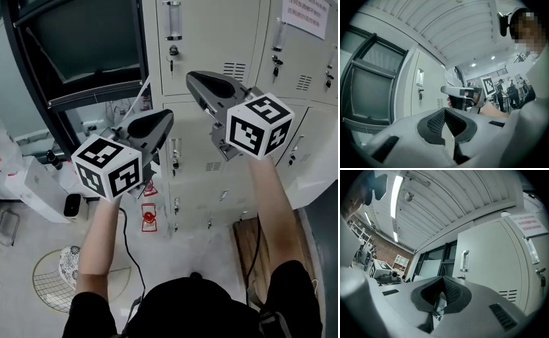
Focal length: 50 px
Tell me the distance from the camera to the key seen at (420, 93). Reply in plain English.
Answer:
Estimated at 8.5 inches.
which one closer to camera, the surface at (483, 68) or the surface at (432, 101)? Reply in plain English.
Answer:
The surface at (432, 101) is nearer the lens.
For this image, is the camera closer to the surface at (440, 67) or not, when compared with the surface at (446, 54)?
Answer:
yes
